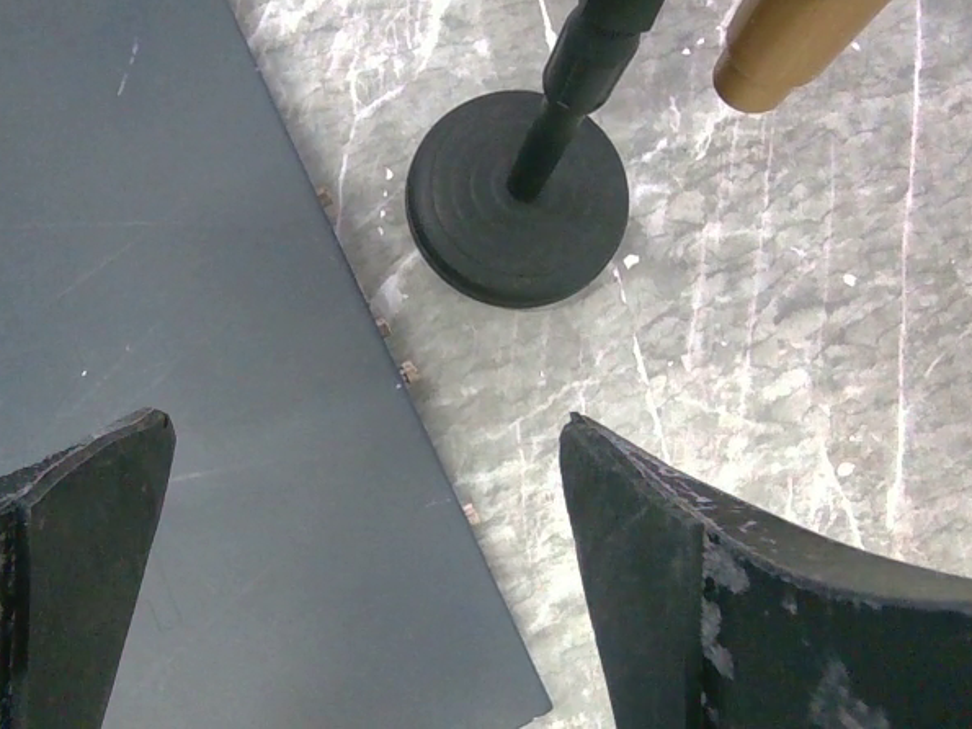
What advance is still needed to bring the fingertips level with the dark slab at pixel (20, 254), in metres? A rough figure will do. around 0.14 metres
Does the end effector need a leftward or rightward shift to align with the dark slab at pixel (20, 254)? left
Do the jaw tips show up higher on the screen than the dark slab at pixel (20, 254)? no
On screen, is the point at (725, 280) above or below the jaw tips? above
